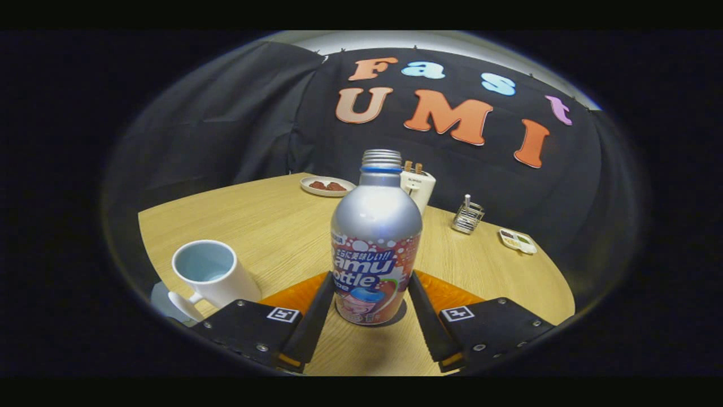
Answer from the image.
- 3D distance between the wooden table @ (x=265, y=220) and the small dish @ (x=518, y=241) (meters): 0.734
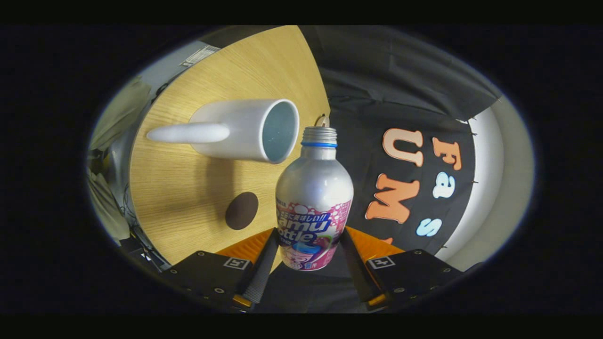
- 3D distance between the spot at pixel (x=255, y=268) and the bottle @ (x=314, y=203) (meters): 0.066
